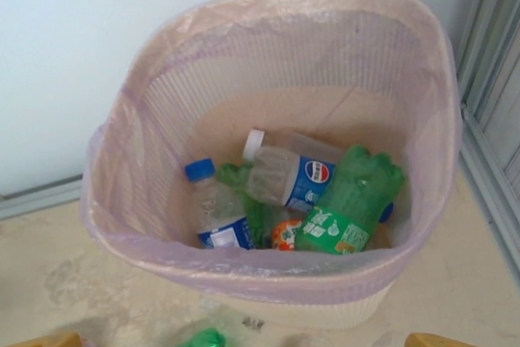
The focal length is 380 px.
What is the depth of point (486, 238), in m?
0.473
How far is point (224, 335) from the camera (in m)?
0.507
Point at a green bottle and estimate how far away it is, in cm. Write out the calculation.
Location: (367, 182)
Edge pixels: (325, 192), (377, 223)
Size in pixels = √((377 - 325)² + (223 - 192)²) = 61 px
Real size ≈ 5.3 cm
Distance = focal length × real size / size in pixels = 380 × 5.3 / 61 = 33.0 cm
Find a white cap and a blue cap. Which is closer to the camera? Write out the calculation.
White cap: pixel (255, 136), depth ≈ 44.8 cm
Blue cap: pixel (199, 170), depth ≈ 39.8 cm
Compare the depths: 39.8 < 44.8
Closer to the camera: blue cap
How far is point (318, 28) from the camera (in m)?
0.333
